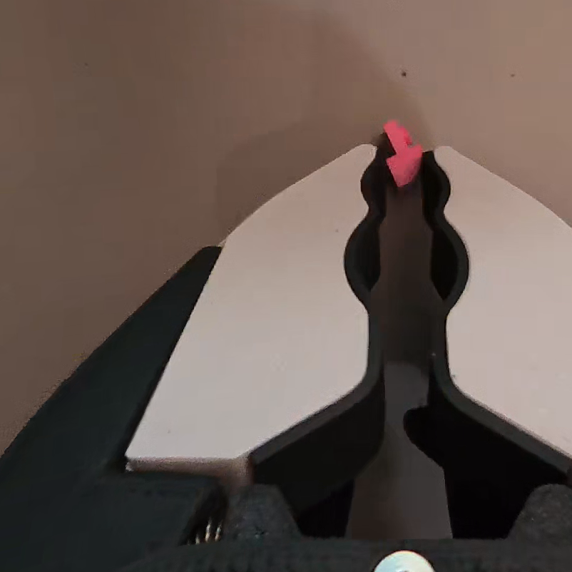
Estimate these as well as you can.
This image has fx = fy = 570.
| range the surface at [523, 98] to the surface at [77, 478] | 12.5 cm |
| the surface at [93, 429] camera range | 7.7 cm |
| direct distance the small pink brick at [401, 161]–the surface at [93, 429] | 9.0 cm |
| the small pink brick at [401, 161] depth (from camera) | 13.6 cm |
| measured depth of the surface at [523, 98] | 13.6 cm |
